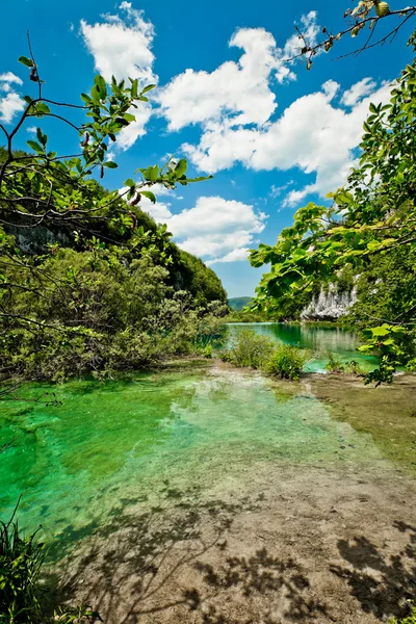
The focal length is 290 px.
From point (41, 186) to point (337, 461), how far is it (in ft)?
28.1

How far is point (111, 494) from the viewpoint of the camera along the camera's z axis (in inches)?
249

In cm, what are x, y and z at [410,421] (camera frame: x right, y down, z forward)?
(730, 396, 1034)

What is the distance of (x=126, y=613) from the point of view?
136 inches

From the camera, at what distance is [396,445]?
838cm

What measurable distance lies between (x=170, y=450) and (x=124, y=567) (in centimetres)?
439

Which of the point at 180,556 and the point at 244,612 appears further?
the point at 180,556

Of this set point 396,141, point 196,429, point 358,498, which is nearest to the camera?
point 396,141

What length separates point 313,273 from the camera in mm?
2793

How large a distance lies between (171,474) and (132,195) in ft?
22.9

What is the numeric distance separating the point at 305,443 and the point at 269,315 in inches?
273

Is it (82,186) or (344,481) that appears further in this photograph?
(344,481)

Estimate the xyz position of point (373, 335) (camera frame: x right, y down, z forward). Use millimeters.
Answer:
(1545, 218, 2670)

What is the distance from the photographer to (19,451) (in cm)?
869

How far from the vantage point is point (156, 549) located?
14.8 feet

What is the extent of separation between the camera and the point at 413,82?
10.0 feet

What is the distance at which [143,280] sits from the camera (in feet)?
70.7

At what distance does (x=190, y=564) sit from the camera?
13.6 feet

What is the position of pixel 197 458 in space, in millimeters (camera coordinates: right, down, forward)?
(-304, 4063, 7973)

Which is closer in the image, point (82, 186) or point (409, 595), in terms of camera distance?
point (82, 186)

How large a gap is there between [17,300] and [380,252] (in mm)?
17945

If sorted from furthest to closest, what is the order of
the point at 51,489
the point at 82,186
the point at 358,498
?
the point at 51,489 → the point at 358,498 → the point at 82,186

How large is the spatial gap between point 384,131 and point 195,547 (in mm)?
6801
